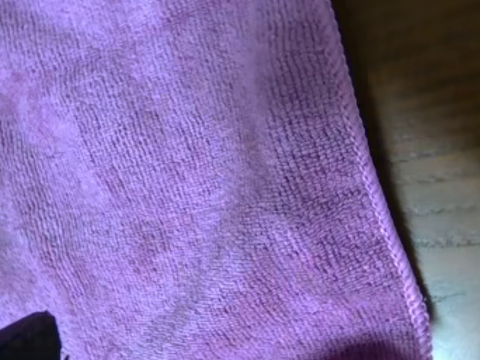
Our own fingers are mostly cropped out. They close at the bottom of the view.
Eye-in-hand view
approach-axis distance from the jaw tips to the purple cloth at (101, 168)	0.080 m
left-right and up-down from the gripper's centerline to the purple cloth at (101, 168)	Left: 0.063 m; up: 0.009 m
